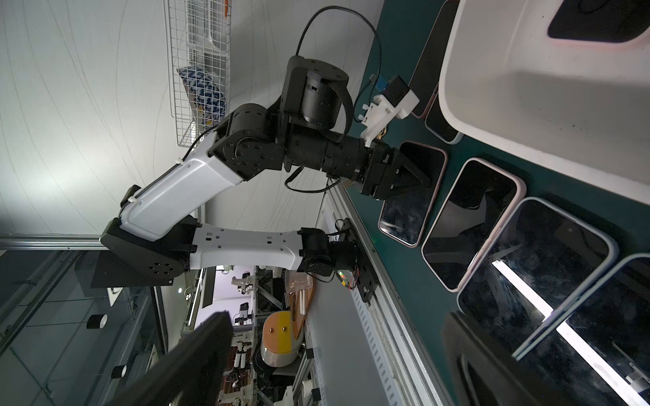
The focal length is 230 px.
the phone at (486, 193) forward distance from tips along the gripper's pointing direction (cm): 17.6
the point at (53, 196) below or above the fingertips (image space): above
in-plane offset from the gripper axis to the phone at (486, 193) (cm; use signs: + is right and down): (17.7, 2.5)
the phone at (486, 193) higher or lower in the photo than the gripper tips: higher
